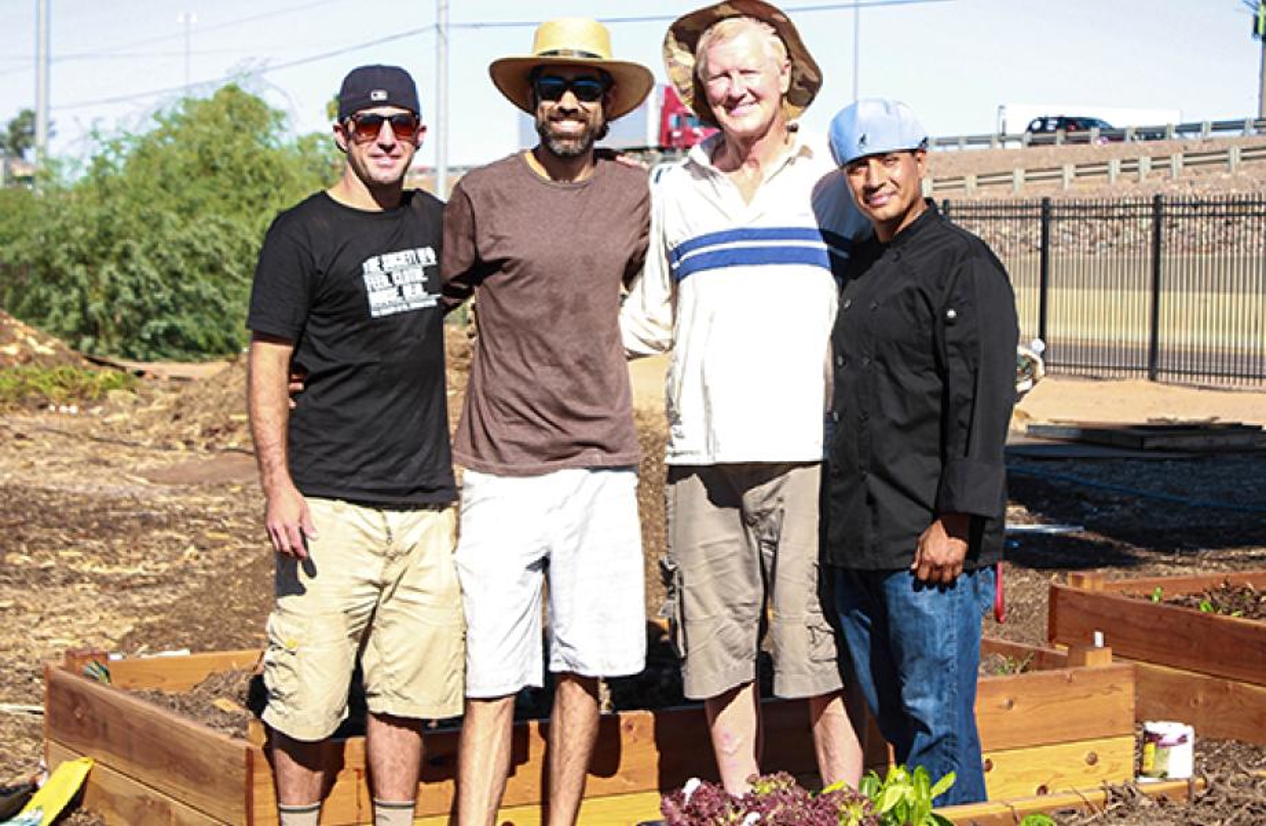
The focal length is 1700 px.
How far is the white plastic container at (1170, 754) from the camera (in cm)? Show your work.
Endpoints: (1166, 721), (1166, 781)
Physical size ≈ 20.1 cm
Apparent size = 781 − 721 = 60 px
Distance from the camera = focal length × physical size / apparent size = 1700 × 20.1 / 60 = 569.5 cm
